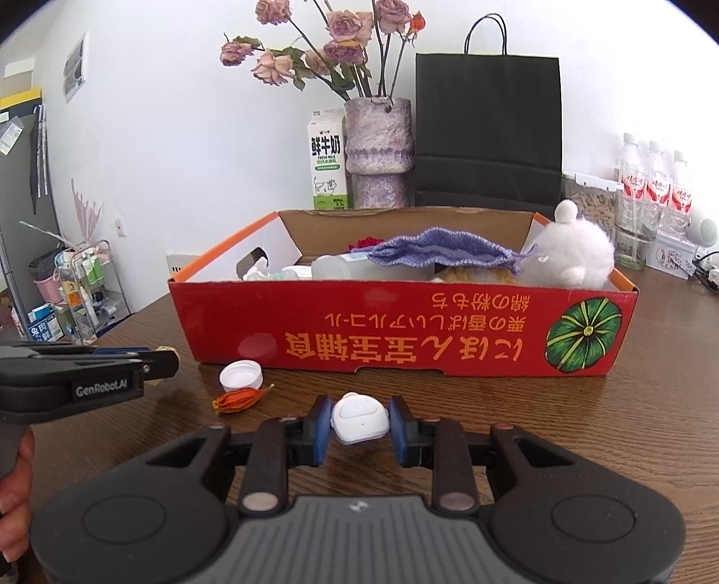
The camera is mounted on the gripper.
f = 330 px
Question: Between point x=386, y=98 and the white gadget @ x=360, y=418, what's the distance, in cm? Reply in plain English.
Answer: roughly 55.8 centimetres

Question: Checking: how far is the red box @ x=405, y=333 from my camera right now, in cm? Reply in plain English.
Answer: Approximately 20.1 centimetres.

Question: camera to the white gadget @ x=360, y=418 distance pls
Measure in cm. Reply in plain English.
Answer: Approximately 13.2 centimetres.

Question: What depth does the camera see point x=386, y=98 at, in cm? Reply in plain English.
Answer: 48.4 centimetres or so.

